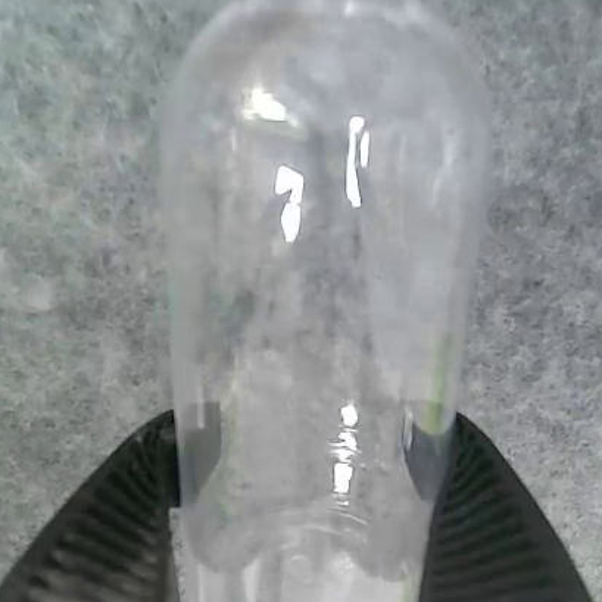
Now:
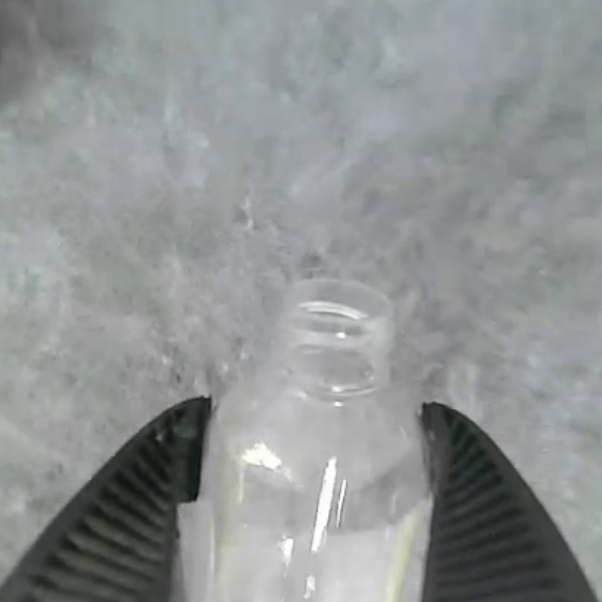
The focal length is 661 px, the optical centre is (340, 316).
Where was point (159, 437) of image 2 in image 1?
on the gripper
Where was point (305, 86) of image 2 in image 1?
out of view
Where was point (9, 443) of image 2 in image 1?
[28, 213]
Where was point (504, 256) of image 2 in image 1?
out of view
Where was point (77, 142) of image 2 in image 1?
out of view
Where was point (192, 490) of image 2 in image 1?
on the gripper
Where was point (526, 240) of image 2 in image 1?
out of view
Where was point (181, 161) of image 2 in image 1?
out of view
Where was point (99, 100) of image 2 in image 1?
out of view
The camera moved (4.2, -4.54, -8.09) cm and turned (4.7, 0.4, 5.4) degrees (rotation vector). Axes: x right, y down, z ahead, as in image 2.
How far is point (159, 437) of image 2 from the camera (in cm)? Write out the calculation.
Match in image 1: it moves with the camera, so can't triangulate
Estimated depth ≈ 11.8 cm
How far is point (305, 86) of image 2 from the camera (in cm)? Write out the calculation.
Match in image 1: out of view, so can't triangulate
Estimated depth ≈ 20.0 cm
